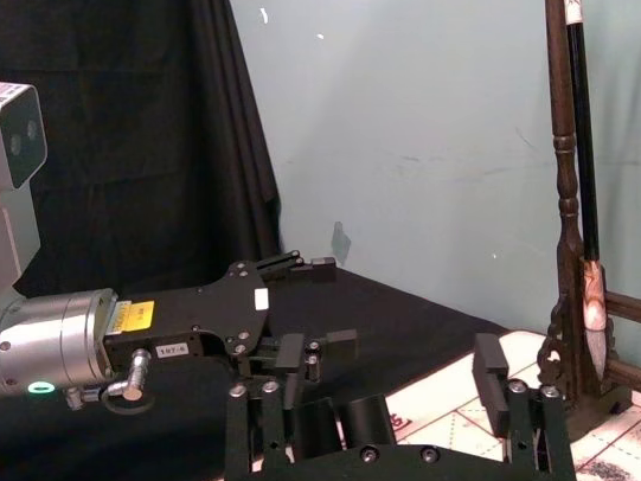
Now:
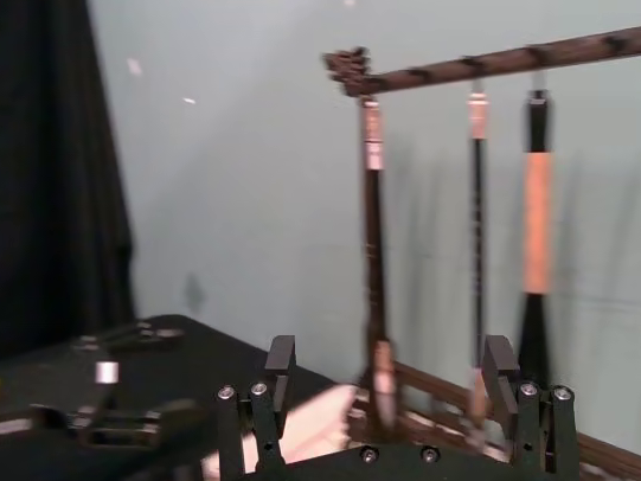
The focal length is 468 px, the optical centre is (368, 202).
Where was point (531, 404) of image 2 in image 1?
on the gripper
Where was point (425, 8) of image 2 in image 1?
out of view
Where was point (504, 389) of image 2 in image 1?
on the gripper
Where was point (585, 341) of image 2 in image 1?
out of view
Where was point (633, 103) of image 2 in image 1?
out of view
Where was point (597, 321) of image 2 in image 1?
out of view
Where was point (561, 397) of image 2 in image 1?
on the gripper
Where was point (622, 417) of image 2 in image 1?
out of view
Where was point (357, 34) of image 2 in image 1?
out of view
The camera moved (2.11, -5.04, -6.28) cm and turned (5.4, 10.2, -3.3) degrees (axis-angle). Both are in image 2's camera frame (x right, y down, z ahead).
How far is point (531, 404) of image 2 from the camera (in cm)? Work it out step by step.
Match in image 1: it moves with the camera, so can't triangulate
Estimated depth ≈ 13.1 cm
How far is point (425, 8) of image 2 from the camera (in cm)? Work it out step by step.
Match in image 1: out of view, so can't triangulate
Estimated depth ≈ 47.8 cm
